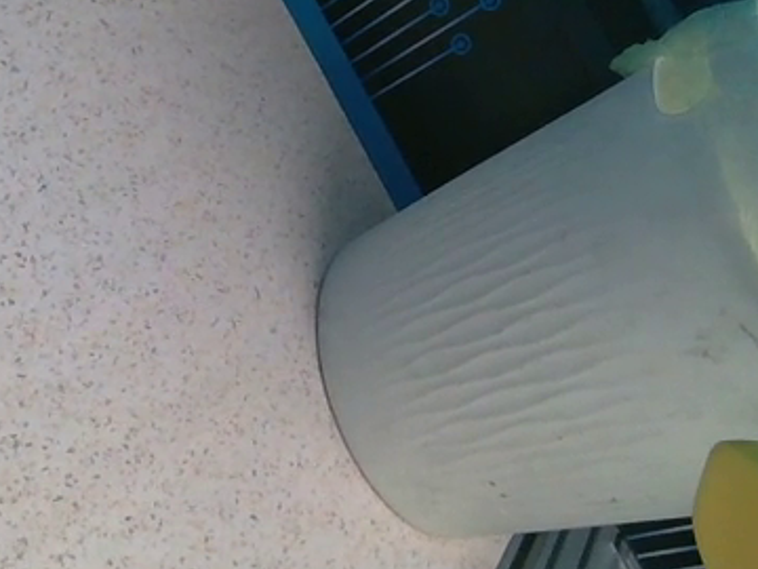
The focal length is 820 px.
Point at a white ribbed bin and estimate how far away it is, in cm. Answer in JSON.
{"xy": [544, 338], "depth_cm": 41.6}
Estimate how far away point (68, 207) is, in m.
0.429
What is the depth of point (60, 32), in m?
0.480
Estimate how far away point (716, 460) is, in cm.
8.8
